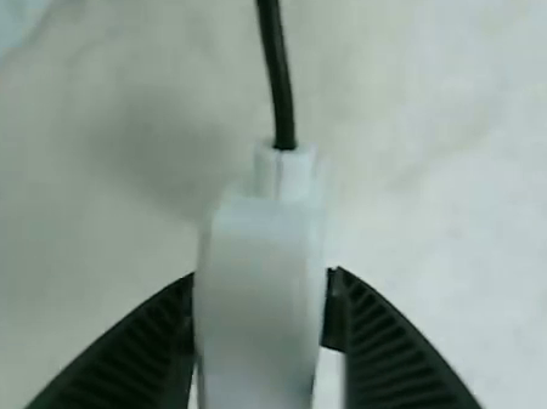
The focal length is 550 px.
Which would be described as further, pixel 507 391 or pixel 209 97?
pixel 507 391

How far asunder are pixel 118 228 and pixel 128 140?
2.3 cm

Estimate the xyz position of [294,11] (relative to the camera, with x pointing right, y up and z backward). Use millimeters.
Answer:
(4, 39, -112)

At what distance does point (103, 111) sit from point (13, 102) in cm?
1.9

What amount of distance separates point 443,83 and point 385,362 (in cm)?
6.0

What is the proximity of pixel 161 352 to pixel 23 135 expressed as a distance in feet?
0.196

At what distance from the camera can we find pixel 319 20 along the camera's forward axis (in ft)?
0.368

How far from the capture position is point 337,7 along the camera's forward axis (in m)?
0.111

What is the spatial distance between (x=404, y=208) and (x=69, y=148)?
0.078 metres

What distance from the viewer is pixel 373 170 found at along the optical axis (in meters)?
0.125

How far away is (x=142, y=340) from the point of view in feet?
0.338

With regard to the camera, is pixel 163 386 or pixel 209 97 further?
pixel 209 97

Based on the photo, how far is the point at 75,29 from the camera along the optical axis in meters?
0.113

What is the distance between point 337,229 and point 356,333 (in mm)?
33

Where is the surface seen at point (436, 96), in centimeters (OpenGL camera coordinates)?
(3.5, 2.3, -11.8)

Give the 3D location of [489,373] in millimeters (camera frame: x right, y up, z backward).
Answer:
(59, -46, -150)

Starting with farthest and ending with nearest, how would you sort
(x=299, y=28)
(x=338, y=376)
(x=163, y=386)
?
(x=338, y=376)
(x=299, y=28)
(x=163, y=386)

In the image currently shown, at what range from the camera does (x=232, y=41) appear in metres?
0.114

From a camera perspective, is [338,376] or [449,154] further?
[338,376]

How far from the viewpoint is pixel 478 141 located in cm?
12.2

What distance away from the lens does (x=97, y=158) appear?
0.410 feet

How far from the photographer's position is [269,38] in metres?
0.097

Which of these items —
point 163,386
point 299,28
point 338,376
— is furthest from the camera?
point 338,376
